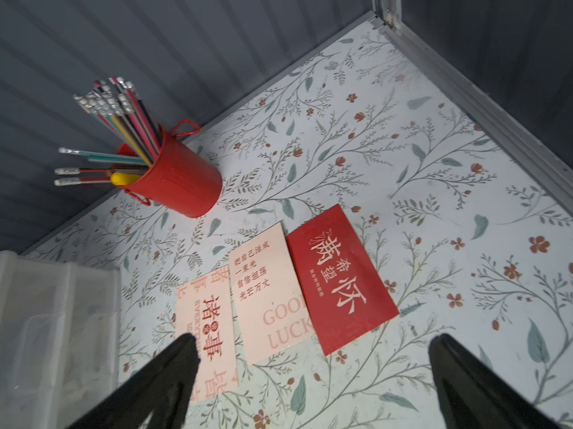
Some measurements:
how much left or right till im lined up with the peach card @ <274, 319>
From here, 5 cm left.

Quick one: lateral offset from the jaws to the red postcard @ <350, 304>?
4 cm right, roughly.

Give me the side offset to the red pencil cup @ <181, 182>, measured from the fingertips.
I'd say 20 cm left.

How far away from the viewer does the peach card @ <274, 319> sit?
Approximately 30 cm.

Tell me the distance from the viewpoint to the red postcard @ <350, 304>.
It's roughly 27 cm from the lens.

how far do I still have to push forward to be even with the red pencil cup @ <181, 182>
Roughly 26 cm.

